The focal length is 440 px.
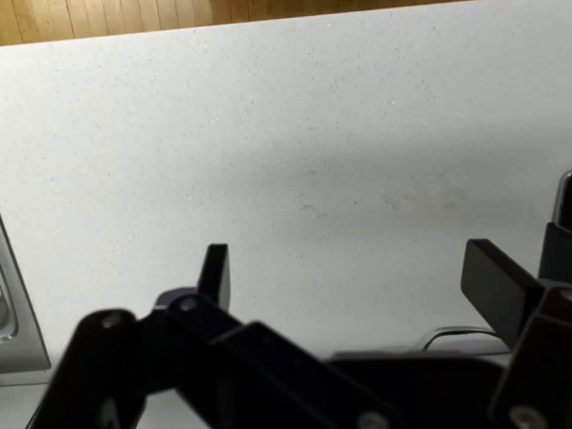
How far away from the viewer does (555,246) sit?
27.36 inches

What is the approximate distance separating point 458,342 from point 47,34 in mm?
1470

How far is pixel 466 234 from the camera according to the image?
749mm

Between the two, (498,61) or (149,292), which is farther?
(149,292)

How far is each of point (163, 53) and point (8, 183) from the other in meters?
0.338

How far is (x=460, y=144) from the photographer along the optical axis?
2.260ft

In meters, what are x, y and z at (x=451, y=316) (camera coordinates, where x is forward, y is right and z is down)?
(0.815, 0.301, 0.187)

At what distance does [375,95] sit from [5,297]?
732 millimetres

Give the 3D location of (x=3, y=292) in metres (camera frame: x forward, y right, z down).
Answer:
(0.767, -0.513, 0.141)

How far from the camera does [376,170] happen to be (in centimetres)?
70.8

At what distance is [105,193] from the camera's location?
70.8 centimetres

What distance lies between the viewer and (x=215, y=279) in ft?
0.424

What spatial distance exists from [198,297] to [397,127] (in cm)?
61.5

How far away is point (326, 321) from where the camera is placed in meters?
0.811

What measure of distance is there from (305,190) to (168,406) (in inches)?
17.25

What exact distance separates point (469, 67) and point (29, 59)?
2.109 feet

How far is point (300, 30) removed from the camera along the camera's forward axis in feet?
2.054

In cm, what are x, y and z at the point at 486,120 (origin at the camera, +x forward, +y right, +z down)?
(67.6, 30.1, -14.1)

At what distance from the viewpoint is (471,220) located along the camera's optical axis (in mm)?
738
